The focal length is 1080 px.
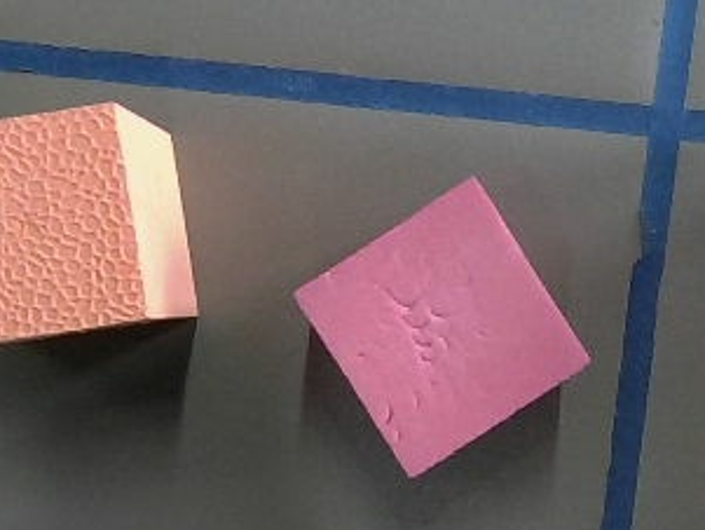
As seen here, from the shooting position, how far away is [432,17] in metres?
0.36

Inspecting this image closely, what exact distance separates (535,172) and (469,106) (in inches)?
1.18

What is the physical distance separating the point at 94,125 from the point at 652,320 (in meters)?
0.18

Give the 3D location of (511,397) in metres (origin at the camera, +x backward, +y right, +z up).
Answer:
(-0.294, 0.044, -0.036)

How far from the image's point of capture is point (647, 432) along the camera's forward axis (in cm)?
34.8

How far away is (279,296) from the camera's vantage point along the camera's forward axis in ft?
1.17

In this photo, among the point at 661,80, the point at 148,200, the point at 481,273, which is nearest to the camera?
the point at 481,273

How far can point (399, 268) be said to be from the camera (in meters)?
0.30

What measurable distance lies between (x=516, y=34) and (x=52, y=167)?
152 mm

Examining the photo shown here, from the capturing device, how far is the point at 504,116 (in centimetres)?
35.3

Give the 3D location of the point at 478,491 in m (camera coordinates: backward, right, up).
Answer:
(-0.352, 0.042, -0.075)

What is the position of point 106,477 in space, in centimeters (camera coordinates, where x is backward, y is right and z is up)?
(-36.1, -8.2, -7.1)

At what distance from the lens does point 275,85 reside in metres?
0.36

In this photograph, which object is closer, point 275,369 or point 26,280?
point 26,280

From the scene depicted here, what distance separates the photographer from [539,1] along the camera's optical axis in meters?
0.35

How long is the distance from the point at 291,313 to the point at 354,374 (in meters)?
0.07

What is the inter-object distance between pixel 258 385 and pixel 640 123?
15.1 centimetres

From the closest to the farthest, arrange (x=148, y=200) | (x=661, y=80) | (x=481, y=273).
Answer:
1. (x=481, y=273)
2. (x=148, y=200)
3. (x=661, y=80)

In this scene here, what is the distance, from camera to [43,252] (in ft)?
0.99

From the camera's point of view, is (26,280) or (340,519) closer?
(26,280)

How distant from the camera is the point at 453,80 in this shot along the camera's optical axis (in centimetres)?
35.5
